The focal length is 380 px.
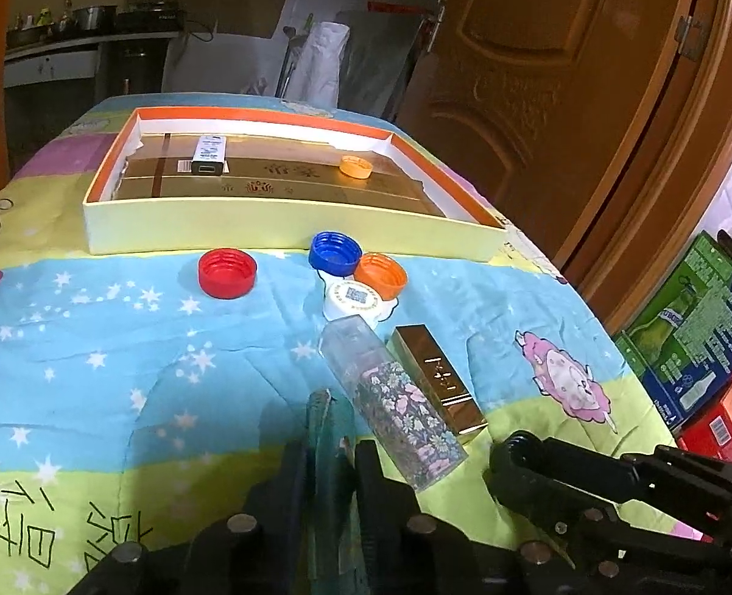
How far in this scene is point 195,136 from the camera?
34.1cm

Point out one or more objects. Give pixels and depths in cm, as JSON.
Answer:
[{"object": "orange cap", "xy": [356, 166], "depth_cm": 33.5}, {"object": "teal box", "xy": [330, 446], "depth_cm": 10.6}, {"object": "shallow tray", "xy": [275, 227], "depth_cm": 21.1}, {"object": "white cap", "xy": [353, 300], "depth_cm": 18.7}, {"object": "small white box", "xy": [207, 153], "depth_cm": 26.4}]

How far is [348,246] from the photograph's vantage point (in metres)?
0.226

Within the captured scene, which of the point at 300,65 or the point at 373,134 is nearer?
the point at 373,134

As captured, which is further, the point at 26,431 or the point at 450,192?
the point at 450,192

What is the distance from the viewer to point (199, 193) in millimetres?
241

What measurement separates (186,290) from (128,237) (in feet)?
0.162

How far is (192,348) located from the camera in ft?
0.484

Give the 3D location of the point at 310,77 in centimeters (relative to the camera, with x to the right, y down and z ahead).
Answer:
(-20.6, -92.8, 135.5)

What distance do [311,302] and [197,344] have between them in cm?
6.5

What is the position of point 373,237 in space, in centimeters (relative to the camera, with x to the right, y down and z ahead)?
(0.5, -4.0, 24.3)

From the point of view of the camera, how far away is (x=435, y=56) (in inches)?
39.38

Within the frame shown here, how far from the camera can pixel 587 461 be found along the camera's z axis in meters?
0.134

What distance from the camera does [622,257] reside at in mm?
553

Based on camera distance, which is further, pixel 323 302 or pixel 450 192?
pixel 450 192

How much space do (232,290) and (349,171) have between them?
0.201 metres

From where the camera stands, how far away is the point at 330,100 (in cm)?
143.9

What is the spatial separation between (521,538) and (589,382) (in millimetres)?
151
